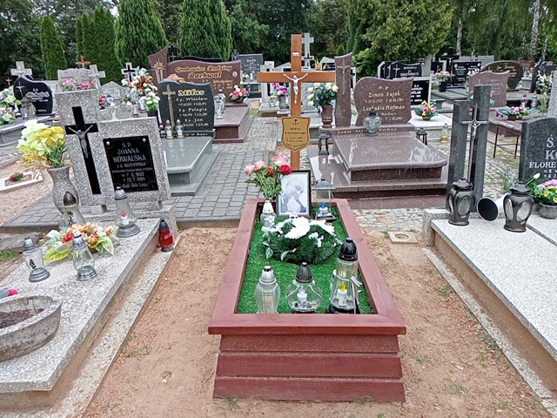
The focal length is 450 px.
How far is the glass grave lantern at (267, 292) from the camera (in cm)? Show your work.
Endpoints: (267, 265), (267, 313)
Physical span ≈ 21.8 cm
Apparent span = 313 − 265 = 48 px
Distance = focal length × physical span / apparent span = 450 × 21.8 / 48 = 204.4 cm
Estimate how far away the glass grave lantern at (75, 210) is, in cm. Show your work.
Endpoints: (67, 191), (77, 223)
Physical span ≈ 24.2 cm
Apparent span = √((77 − 67)² + (223 − 191)²) = 34 px
Distance = focal length × physical span / apparent span = 450 × 24.2 / 34 = 320.3 cm
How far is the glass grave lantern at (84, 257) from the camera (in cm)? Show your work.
Endpoints: (76, 234), (88, 280)
Physical span ≈ 29.5 cm
Apparent span = √((88 − 76)² + (280 − 234)²) = 48 px
Distance = focal length × physical span / apparent span = 450 × 29.5 / 48 = 276.6 cm
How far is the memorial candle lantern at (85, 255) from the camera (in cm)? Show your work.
Endpoints: (76, 234), (88, 280)
Physical span ≈ 29.5 cm
Apparent span = √((88 − 76)² + (280 − 234)²) = 48 px
Distance = focal length × physical span / apparent span = 450 × 29.5 / 48 = 276.6 cm
